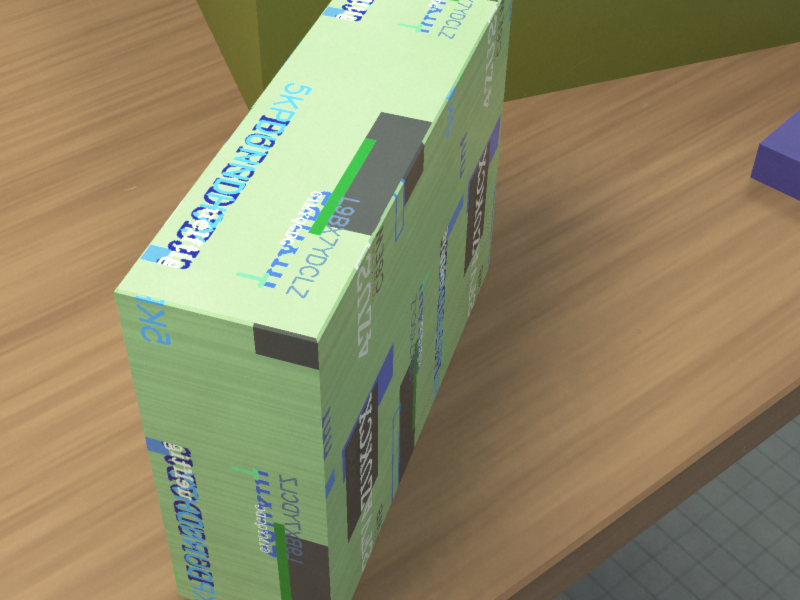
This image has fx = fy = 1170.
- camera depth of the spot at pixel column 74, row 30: 68.4 cm.
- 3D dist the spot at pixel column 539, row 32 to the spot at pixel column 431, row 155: 26.7 cm.
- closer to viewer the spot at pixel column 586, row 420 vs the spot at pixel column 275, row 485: The spot at pixel column 275, row 485.
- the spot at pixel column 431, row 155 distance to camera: 37.1 cm.
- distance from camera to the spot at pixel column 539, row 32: 61.3 cm.
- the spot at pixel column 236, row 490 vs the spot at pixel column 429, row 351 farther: The spot at pixel column 429, row 351.
